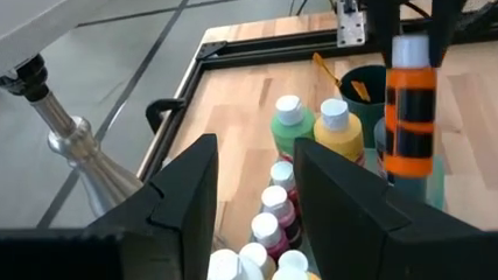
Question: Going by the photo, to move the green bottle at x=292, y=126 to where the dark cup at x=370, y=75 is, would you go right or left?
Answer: right

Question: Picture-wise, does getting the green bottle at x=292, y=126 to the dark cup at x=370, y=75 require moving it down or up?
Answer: up

